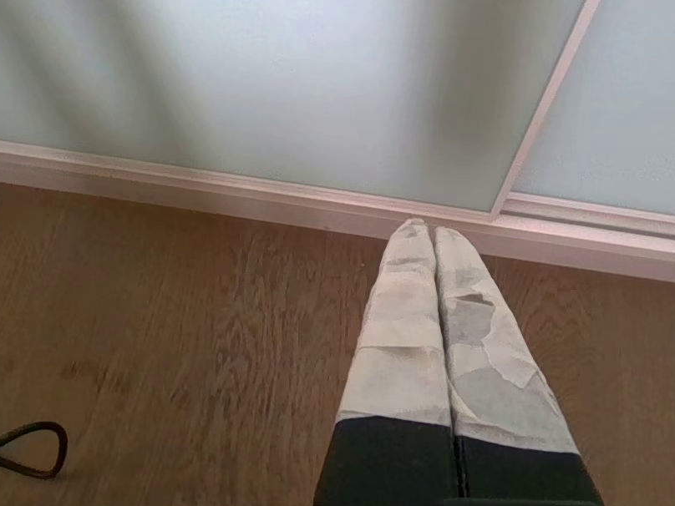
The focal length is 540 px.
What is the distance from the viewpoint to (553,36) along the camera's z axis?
0.457m

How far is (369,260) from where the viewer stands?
0.770m

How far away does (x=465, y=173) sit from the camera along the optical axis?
0.642m

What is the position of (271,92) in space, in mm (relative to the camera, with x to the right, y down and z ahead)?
(-70, -172, 584)

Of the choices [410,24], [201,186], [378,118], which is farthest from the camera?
[201,186]

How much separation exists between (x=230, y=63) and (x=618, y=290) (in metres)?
0.606

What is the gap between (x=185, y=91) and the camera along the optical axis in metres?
0.607

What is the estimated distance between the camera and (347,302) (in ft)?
2.444

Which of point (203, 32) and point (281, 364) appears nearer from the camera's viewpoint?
point (203, 32)

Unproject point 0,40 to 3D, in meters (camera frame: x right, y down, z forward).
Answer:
(-0.352, -0.223, 0.591)

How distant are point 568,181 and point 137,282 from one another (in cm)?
58.2

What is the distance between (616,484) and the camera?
638 millimetres

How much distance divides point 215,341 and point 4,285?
301 millimetres

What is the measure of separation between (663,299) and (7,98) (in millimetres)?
913

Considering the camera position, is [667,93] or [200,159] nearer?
[667,93]

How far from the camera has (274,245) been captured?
2.578ft

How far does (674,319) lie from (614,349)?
110mm

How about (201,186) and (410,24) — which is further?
(201,186)

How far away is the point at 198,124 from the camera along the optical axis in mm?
657

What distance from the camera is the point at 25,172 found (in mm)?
804

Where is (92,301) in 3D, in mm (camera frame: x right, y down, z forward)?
(-330, 65, 747)

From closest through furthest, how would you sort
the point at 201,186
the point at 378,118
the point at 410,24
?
the point at 410,24 < the point at 378,118 < the point at 201,186

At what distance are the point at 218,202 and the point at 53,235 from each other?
0.785 feet
